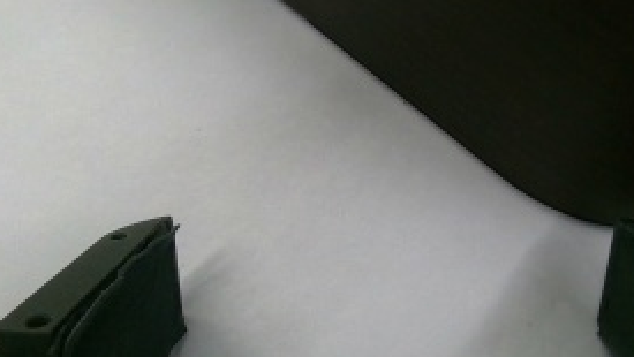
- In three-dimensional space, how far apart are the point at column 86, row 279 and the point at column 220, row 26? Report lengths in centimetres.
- ~9.6 cm
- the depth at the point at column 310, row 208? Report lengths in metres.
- ~0.114 m
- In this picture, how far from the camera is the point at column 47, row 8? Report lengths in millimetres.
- ~154 mm
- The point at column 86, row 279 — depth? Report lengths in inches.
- ~2.7 in
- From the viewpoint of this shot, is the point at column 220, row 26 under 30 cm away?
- yes
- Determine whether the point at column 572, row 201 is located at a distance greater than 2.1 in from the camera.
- yes
